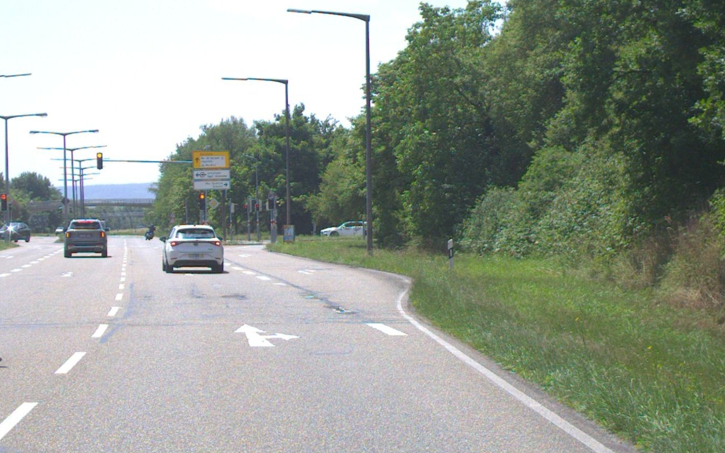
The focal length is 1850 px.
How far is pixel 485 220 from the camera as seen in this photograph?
7346 cm

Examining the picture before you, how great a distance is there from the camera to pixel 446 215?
78.0 m

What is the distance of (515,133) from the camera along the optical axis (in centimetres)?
7555

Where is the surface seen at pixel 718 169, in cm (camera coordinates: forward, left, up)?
(4135, -789, 126)

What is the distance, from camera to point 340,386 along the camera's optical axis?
54.8 feet

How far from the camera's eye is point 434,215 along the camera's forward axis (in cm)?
7816

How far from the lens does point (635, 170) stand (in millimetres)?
42792

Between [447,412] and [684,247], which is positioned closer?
[447,412]

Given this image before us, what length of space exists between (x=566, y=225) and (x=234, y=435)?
43.8 meters

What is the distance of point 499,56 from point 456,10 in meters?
3.32

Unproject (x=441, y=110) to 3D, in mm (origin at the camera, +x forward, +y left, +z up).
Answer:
(77805, -3286, 4860)

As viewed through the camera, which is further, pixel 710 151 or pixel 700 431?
pixel 710 151

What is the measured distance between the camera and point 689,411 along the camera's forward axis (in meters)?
12.0

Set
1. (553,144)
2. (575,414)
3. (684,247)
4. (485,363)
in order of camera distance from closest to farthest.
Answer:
1. (575,414)
2. (485,363)
3. (684,247)
4. (553,144)

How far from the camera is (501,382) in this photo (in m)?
16.9

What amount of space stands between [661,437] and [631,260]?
109 feet

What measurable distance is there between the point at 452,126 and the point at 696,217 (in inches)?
1541

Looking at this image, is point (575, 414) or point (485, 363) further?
point (485, 363)

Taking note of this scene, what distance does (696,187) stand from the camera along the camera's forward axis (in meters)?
41.4

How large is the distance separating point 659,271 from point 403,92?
1589 inches

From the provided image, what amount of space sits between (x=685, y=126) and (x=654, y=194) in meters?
7.97

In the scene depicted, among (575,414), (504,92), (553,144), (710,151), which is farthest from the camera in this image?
(504,92)

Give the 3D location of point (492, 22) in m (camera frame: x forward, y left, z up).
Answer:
(78.13, -5.46, 8.52)
